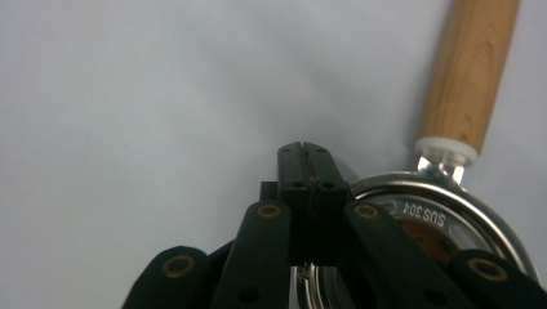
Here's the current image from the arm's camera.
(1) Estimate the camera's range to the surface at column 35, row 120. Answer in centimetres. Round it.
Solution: 12
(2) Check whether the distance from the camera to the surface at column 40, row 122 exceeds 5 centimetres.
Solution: yes
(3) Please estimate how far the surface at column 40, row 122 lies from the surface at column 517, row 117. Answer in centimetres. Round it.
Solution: 20
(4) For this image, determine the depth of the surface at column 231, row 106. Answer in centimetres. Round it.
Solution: 12
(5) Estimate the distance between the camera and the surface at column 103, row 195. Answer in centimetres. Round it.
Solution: 11
